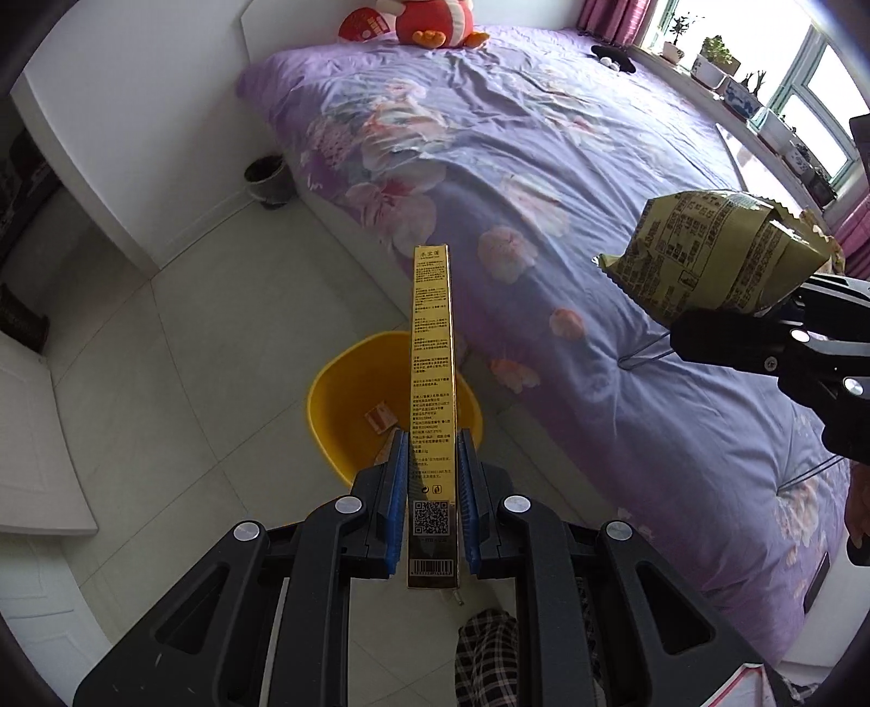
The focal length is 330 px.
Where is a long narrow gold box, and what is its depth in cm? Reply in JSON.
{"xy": [431, 354], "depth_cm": 13.6}
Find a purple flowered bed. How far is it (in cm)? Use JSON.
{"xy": [544, 163], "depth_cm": 49.0}
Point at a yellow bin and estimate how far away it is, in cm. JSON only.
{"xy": [348, 430], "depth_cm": 61.4}
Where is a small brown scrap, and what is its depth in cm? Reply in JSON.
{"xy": [379, 417], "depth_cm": 64.6}
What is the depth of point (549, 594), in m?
0.049
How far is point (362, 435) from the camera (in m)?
0.633
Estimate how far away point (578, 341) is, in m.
0.376
